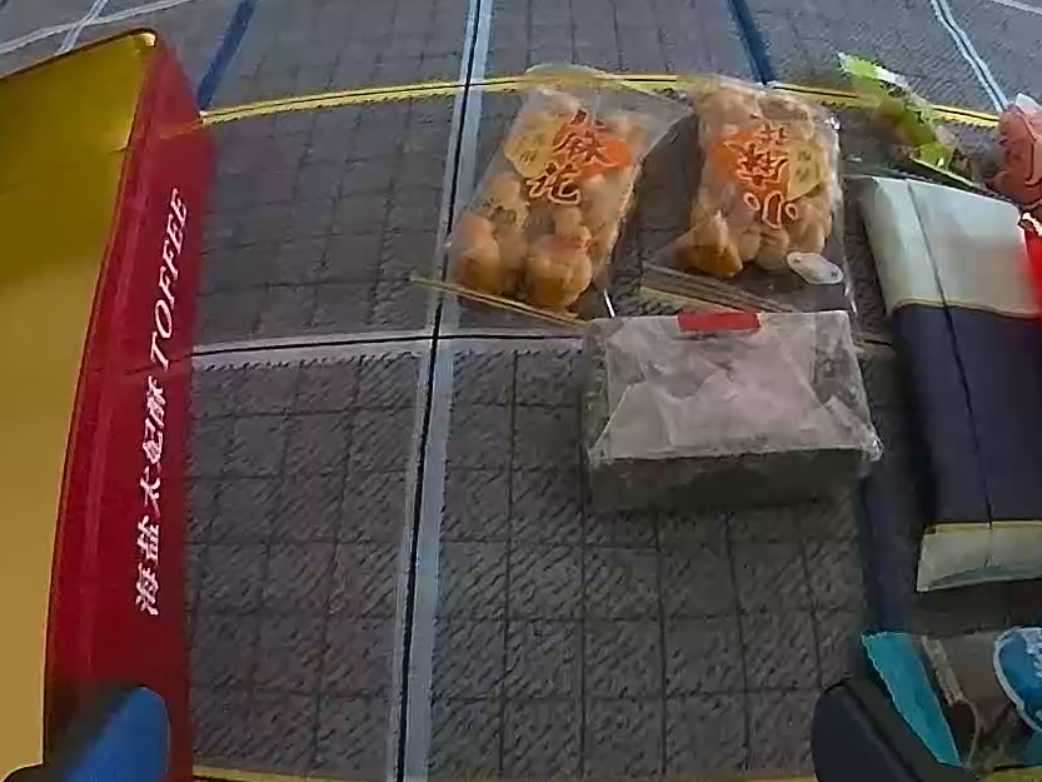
(1) Is the grey pack near (719, 412) too wide to fit in the gripper, which opens to 100 mm? True or false?
Solution: false
(2) Pretend the robot grabs the grey pack near (719, 412) and brings it to the red toffee tin near (125, 412). Does the gripper carry it left or right in the frame?
Solution: left
(3) Taking the small blue packet as the fixed target, in which direction, right or left, must the grey pack near (719, 412) travel within the frame?
Solution: right
(4) In the image, going from the small blue packet to the blue-and-white pack near (970, 387), is the direction up or down?
Solution: up
(5) Toward which side of the frame must the grey pack near (719, 412) be moved to get to the blue-and-white pack near (970, 387)? Say left or right.
Solution: right
